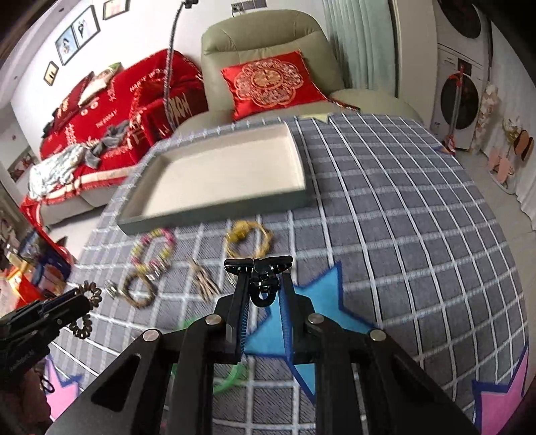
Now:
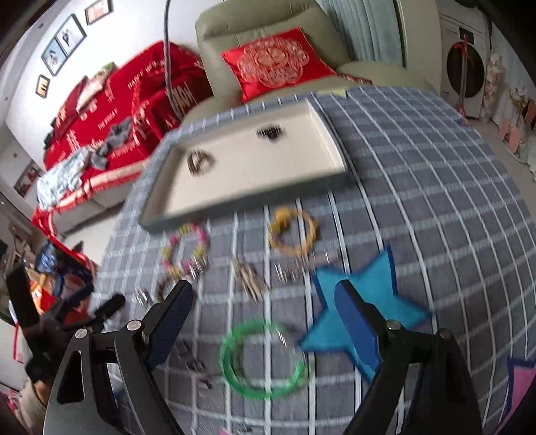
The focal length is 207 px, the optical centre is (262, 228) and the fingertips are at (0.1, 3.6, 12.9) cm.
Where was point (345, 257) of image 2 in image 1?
[294, 269]
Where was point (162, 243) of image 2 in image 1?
[135, 243]
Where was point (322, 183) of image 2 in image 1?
[282, 199]
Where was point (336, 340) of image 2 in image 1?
[276, 346]
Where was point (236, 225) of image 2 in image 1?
[200, 232]
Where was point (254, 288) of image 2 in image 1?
[207, 292]
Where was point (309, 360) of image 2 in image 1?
[248, 362]
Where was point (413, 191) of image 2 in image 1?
[374, 213]
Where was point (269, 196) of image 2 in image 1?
[232, 209]
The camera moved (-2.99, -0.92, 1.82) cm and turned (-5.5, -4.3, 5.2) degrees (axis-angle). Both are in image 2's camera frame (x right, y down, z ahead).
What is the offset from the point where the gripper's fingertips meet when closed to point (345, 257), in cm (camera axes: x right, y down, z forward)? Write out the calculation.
Same point in image 1: (294, 269)
Lens distortion: too large to triangulate
Depth ≈ 18.7 cm
Right of the camera ≈ 8.1 cm
Down from the camera ≈ 2.8 cm
Offset = (right, down, depth) − fingertips = (8.1, 2.8, 18.7) − (0.1, 3.6, 12.9) = (8.0, -0.8, 5.8) cm
Would the fingertips close on that exact spot? no
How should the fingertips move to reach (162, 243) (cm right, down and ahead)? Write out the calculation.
Same point in image 1: (135, 243)
Lens distortion: too large to triangulate
Depth ≈ 27.5 cm
Right of the camera ≈ -14.5 cm
Down from the camera ≈ 2.2 cm
Offset = (right, down, depth) − fingertips = (-14.5, 2.2, 27.5) − (0.1, 3.6, 12.9) = (-14.6, -1.4, 14.6) cm
Would the fingertips close on that exact spot? no
